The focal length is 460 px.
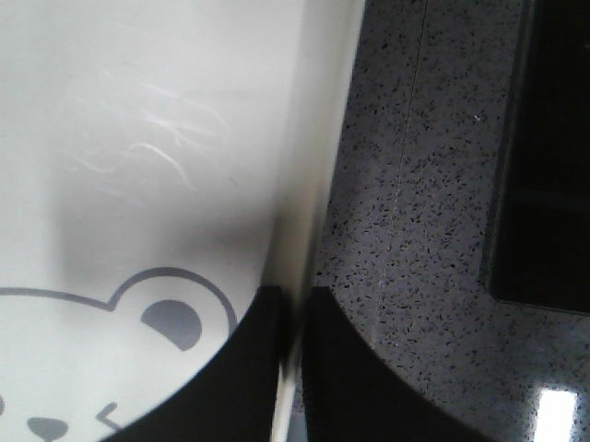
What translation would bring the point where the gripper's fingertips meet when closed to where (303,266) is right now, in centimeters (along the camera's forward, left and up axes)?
(1.5, -0.2, 1.2)

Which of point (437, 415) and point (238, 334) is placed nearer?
point (437, 415)

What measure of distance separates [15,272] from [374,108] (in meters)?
0.187

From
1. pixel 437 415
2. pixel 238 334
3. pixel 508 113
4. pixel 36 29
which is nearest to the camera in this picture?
pixel 437 415

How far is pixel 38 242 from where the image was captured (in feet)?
0.452

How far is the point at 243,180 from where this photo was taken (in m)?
0.136

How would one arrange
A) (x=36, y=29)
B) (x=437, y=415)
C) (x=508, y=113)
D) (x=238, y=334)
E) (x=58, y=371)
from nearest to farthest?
(x=437, y=415) < (x=238, y=334) < (x=36, y=29) < (x=58, y=371) < (x=508, y=113)

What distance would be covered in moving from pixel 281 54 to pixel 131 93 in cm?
4.4

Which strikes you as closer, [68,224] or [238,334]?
[238,334]

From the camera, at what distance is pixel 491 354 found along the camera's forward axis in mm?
260

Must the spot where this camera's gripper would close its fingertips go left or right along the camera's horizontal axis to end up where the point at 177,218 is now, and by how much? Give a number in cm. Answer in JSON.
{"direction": "left", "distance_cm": 3.6}

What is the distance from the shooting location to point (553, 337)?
10.25 inches

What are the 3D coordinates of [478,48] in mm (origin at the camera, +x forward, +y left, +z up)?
(253, -100, 87)

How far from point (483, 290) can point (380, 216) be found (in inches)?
2.83

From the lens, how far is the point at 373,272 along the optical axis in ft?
0.843

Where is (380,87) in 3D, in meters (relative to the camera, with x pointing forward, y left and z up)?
(0.252, -0.046, 0.065)

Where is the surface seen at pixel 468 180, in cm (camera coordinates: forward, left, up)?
(25.6, -9.6, 1.4)

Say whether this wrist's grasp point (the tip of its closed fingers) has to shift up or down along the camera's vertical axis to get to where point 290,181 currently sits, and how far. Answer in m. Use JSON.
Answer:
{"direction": "up", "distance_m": 0.037}

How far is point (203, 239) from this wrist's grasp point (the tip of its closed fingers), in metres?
0.040

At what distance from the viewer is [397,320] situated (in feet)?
0.847

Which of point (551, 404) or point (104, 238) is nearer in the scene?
point (104, 238)

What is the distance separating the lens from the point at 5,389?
143 mm

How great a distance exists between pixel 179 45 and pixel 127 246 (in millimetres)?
62

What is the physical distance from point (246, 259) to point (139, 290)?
3.5cm

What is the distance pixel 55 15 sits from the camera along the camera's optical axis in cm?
12.3

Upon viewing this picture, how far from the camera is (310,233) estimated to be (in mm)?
136

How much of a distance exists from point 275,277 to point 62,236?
65 millimetres
